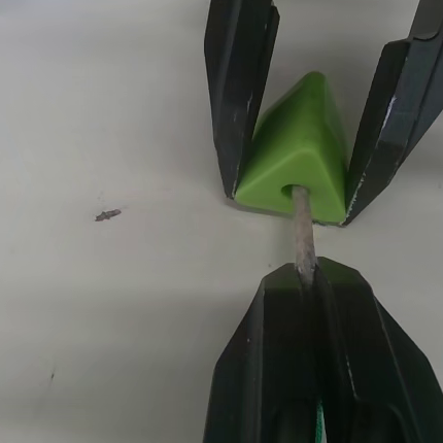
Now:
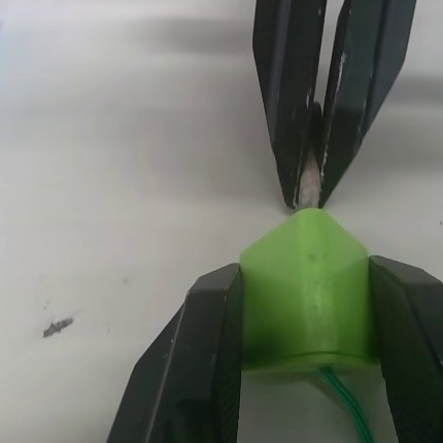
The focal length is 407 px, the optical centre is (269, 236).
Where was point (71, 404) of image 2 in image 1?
[112, 276]
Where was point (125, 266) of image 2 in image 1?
[167, 175]
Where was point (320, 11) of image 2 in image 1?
moved
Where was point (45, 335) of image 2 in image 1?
[97, 219]
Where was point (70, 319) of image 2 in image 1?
[118, 211]
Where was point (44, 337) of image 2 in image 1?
[97, 221]
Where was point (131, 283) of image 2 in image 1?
[170, 190]
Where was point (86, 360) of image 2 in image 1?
[127, 244]
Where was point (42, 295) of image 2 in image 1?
[95, 187]
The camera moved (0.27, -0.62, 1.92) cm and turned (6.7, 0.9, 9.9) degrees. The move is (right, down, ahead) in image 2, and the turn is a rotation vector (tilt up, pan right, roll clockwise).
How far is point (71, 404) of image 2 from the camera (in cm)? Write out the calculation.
Match in image 1: (112, 276)
Lens distortion: small
Without the rotation = (112, 276) rotated by (-6.7, -0.9, -9.9) degrees = (115, 353)
Disparity in y = 353 - 404 = -51 px
Pixels from centre = 353 - 236 = 117 px
Depth = (focal length * move down - pixels from centre * move ahead) / disparity = (407 * (-0.62) - 117 * 1.92) / (-51) = (-252.34 - 224.64) / (-51) = -476.98 / (-51) = 9.4 cm
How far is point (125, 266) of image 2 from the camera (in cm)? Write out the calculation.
Match in image 1: (167, 175)
Lens distortion: small
Without the rotation = (167, 175) rotated by (-6.7, -0.9, -9.9) degrees = (156, 242)
Disparity in x = 156 - 125 = 31 px
Pixels from centre = 156 - 269 = -113 px
Depth = (focal length * move right - pixels from centre * move ahead) / disparity = (407 * 0.27 - (-113) * 1.92) / 31 = (109.89 - (-216.96)) / 31 = 326.85 / 31 = 10.5 cm
